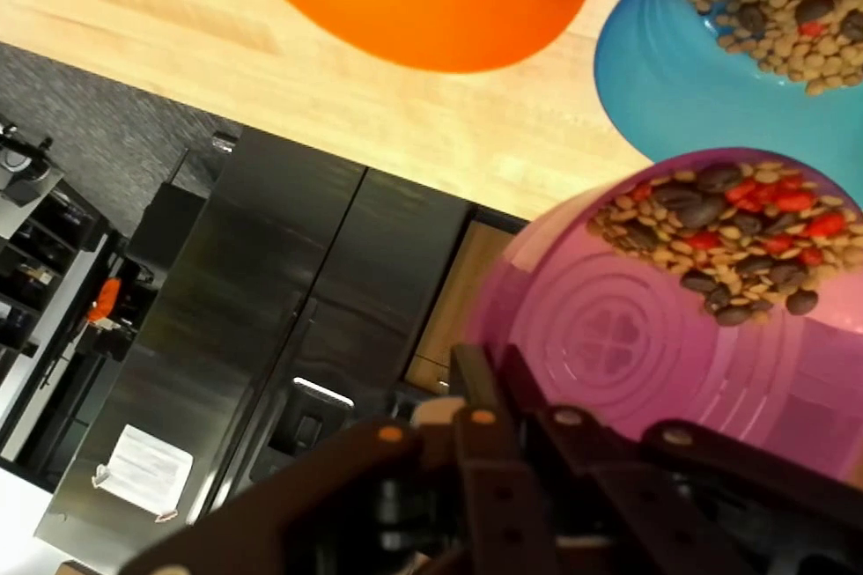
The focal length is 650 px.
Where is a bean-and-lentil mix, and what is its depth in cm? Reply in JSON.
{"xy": [734, 225], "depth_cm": 18.7}
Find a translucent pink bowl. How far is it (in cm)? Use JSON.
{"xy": [632, 357], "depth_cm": 21.0}
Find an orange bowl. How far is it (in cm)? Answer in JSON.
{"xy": [453, 36], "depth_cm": 22.8}
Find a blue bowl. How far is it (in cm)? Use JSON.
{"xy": [691, 99], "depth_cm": 22.8}
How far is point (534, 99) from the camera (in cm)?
30.5
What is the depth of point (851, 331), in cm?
18.8
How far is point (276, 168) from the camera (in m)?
2.467
